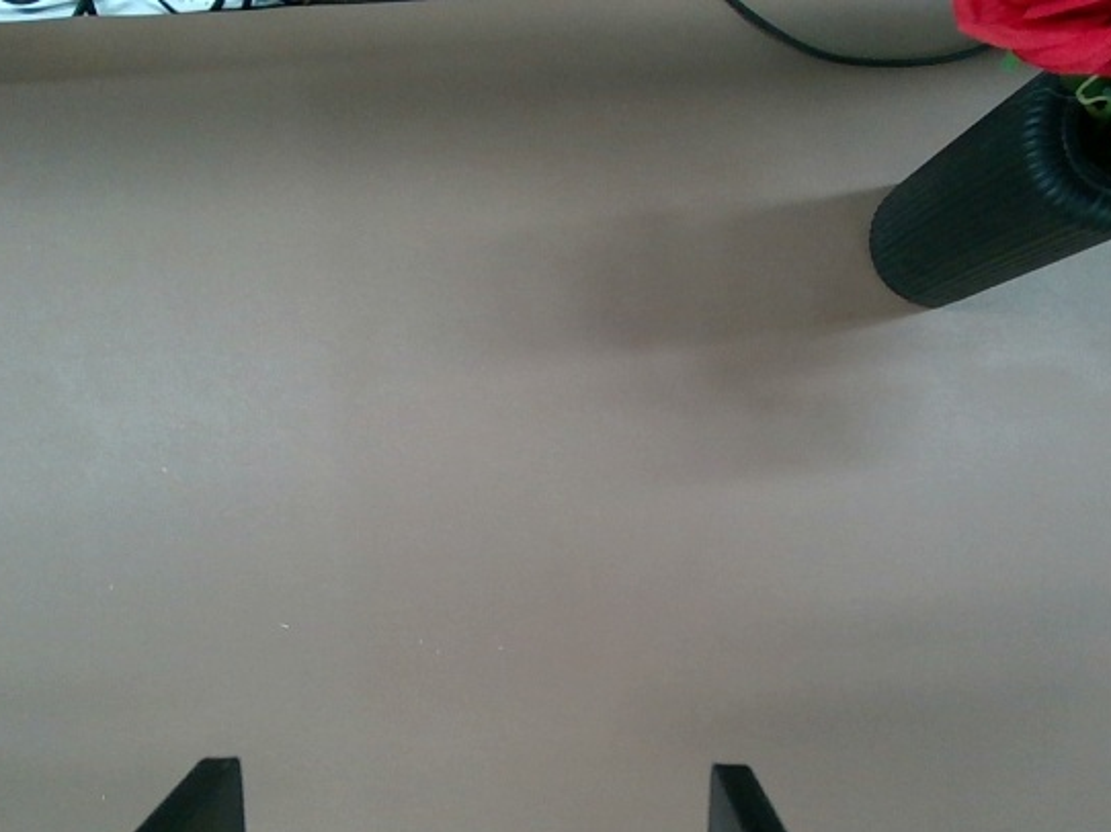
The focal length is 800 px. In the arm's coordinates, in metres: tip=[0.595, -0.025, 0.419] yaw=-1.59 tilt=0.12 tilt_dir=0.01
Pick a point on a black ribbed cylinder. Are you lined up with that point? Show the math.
Black ribbed cylinder: at (1011, 199)
Going straight down, the gripper lands at: (518, 579)
Gap right in the image: about 0.269 m
Gap up in the image: about 0.213 m
Image right, in the arm's axes = (cos(yaw), sin(yaw)) = (cos(-1.59), sin(-1.59)) = (-0.019, -1.000)
Image up, in the arm's axes = (-sin(yaw), cos(yaw)) = (1.000, -0.019)
Move = gap right * image right + gap up * image up = 0.269 * (-0.019, -1.000) + 0.213 * (1.000, -0.019) = (0.208, -0.273) m
Goal = tip + move = (0.595, -0.025) + (0.208, -0.273) = (0.803, -0.298) m
Length of the move = sqrt(0.208^2 + (-0.273)^2) = 0.343 m
Lined up (within 0.02 m)? 0.343 >= 0.02, so no
